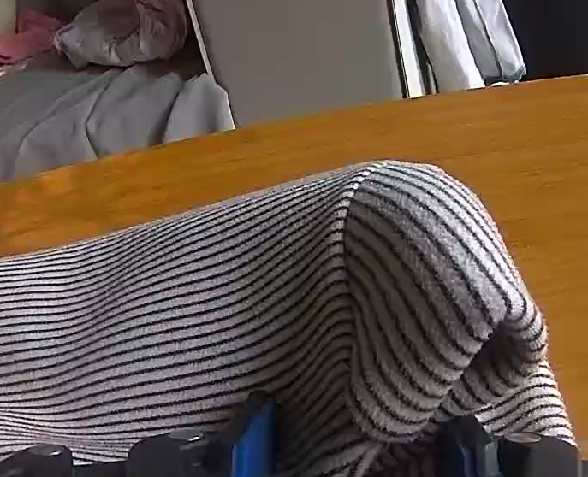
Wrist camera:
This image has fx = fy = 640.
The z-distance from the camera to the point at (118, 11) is 0.952 meters.
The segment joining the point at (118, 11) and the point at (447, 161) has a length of 0.805 meters.
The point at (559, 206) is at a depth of 0.255 meters.
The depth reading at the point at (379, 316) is 0.129 meters.
